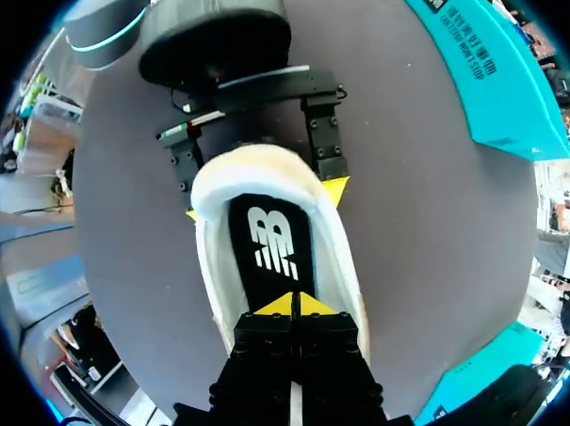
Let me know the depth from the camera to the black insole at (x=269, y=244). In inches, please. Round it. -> 6 in.
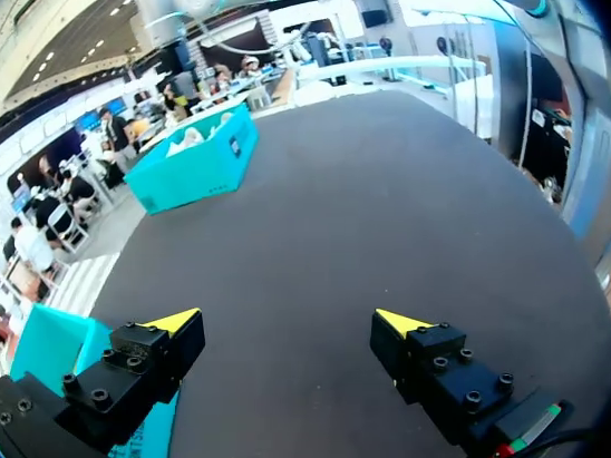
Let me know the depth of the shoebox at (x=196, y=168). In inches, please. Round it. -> 19 in.
